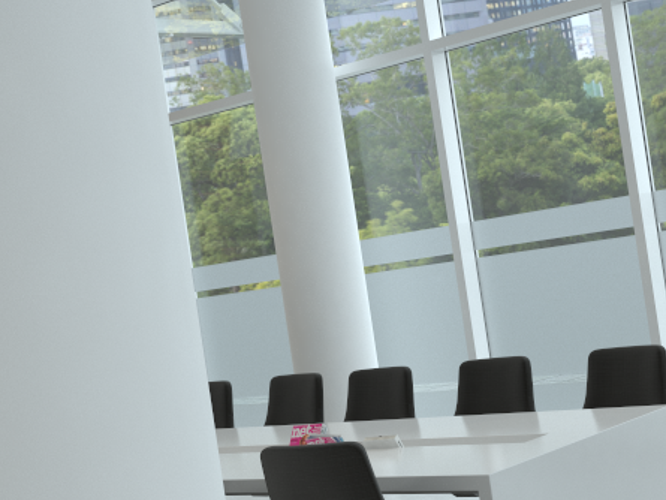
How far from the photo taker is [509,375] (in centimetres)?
721

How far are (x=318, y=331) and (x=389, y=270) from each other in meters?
0.96

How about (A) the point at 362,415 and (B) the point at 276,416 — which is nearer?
(A) the point at 362,415

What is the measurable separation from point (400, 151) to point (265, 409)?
9.01ft

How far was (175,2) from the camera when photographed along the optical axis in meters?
12.1

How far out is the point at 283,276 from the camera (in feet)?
33.6

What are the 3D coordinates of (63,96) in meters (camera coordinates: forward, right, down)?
(1.84, -0.37, -0.21)

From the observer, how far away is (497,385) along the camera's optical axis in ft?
23.8

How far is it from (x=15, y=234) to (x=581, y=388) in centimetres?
818

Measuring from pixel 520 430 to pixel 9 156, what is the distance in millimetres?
4468

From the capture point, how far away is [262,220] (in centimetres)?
1159

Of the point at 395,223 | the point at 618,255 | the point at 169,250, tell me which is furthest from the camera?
the point at 395,223

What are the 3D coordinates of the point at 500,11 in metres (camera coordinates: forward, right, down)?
(9.78, 1.24, -1.76)

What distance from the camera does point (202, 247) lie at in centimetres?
1209

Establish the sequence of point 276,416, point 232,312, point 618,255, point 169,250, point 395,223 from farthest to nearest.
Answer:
point 232,312 > point 395,223 > point 618,255 > point 276,416 > point 169,250

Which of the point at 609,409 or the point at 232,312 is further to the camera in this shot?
the point at 232,312

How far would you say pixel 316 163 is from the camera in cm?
1010

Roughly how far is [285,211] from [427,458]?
4809 millimetres

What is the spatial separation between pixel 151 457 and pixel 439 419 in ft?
16.5

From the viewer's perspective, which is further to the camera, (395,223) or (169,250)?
(395,223)

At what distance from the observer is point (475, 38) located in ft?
32.0

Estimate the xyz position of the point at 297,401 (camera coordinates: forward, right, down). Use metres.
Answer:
(8.32, -0.22, 0.95)

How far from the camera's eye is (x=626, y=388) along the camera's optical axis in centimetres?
671
